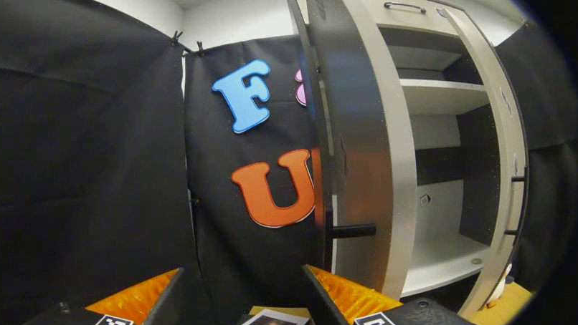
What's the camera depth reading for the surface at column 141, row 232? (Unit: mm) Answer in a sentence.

From where the picture was taken, the surface at column 141, row 232 is about 622 millimetres away.

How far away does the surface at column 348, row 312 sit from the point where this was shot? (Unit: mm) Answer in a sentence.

The surface at column 348, row 312 sits 87 millimetres from the camera.

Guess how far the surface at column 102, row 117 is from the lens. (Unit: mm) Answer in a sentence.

Judging by eye, the surface at column 102, row 117 is 508 millimetres from the camera.

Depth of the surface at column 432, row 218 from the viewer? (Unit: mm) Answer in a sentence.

Seen from the camera, the surface at column 432, row 218 lies at a depth of 587 millimetres.

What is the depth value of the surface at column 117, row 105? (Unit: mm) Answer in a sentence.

The photo places the surface at column 117, row 105 at a depth of 563 millimetres.

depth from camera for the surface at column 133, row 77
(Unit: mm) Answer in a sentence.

In camera coordinates, the surface at column 133, row 77 has a depth of 617 millimetres.

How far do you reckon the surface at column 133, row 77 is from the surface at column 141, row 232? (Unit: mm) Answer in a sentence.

From the surface at column 133, row 77 to the surface at column 141, row 232 it is 627 millimetres.

